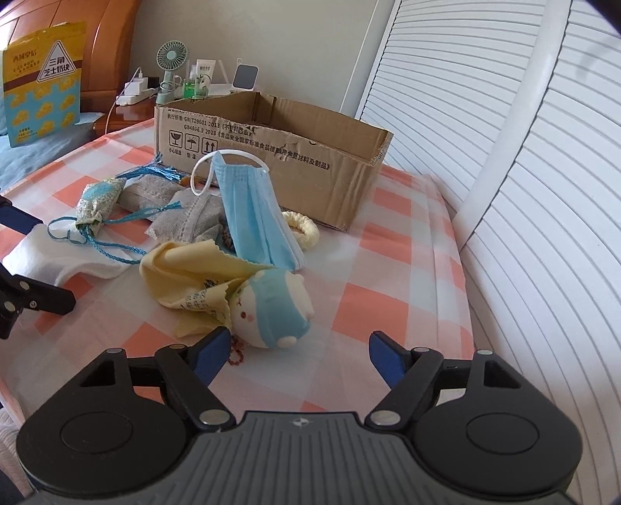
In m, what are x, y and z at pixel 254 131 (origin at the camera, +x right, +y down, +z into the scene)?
(-0.043, -0.127, 0.250)

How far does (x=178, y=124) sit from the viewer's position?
0.268m

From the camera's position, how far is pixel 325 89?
37.04 inches

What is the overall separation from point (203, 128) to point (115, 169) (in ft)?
0.458

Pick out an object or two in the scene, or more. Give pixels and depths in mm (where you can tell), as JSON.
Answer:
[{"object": "blue face mask", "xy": [256, 218], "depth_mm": 189}, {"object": "yellow cloth", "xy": [186, 276], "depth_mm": 168}, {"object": "small plush toy", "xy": [272, 311], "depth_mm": 150}, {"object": "cream hair tie", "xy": [305, 229]}]

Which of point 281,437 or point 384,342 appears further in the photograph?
point 384,342

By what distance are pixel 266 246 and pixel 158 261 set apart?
7.3 cm

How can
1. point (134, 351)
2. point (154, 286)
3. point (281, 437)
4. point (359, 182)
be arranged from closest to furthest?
point (281, 437)
point (134, 351)
point (154, 286)
point (359, 182)

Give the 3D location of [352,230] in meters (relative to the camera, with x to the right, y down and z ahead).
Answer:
(0.055, -0.038, 0.297)

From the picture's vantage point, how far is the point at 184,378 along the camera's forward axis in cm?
7.1

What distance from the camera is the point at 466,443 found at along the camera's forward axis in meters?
0.043

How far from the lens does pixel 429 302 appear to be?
239 millimetres

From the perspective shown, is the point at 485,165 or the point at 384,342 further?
the point at 485,165

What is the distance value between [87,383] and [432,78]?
76.0 cm

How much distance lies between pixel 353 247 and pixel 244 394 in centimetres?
17.6

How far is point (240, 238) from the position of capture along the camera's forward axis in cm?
18.6

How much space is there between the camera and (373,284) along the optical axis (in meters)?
0.241

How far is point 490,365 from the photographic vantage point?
0.074 m
